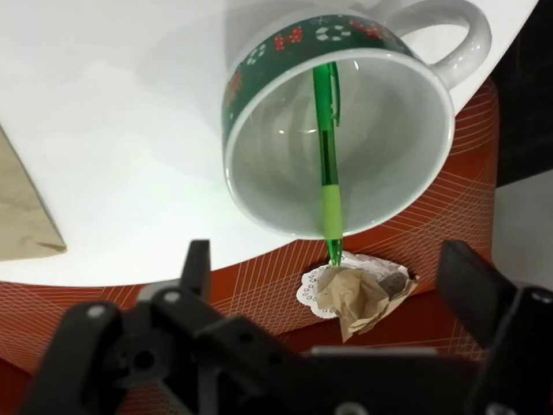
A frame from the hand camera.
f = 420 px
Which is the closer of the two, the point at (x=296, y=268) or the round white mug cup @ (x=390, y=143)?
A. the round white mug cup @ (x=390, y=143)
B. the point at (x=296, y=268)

A

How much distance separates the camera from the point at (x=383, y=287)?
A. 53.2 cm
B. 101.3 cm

B

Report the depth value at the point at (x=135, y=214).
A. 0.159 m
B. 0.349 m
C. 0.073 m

B

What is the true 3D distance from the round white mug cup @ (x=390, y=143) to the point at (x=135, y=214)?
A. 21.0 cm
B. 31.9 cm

A

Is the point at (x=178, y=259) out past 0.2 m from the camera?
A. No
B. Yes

B

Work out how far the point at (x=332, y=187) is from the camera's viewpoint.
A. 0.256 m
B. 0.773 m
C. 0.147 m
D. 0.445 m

A

